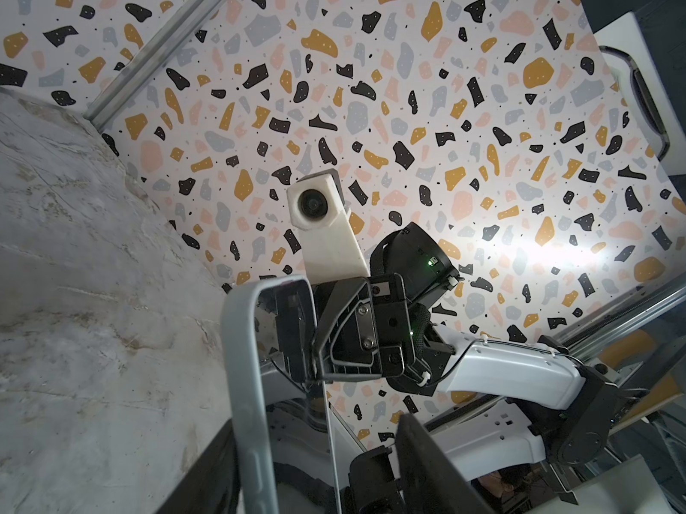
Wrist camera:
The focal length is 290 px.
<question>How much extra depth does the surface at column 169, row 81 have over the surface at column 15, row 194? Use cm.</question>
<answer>27.6 centimetres</answer>
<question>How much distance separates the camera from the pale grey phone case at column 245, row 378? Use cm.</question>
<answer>7.2 centimetres</answer>
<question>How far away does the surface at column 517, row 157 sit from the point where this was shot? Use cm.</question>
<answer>70.1 centimetres</answer>
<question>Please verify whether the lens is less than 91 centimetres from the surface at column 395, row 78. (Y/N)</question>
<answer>Y</answer>
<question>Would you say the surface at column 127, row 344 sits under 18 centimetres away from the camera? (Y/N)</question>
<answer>N</answer>
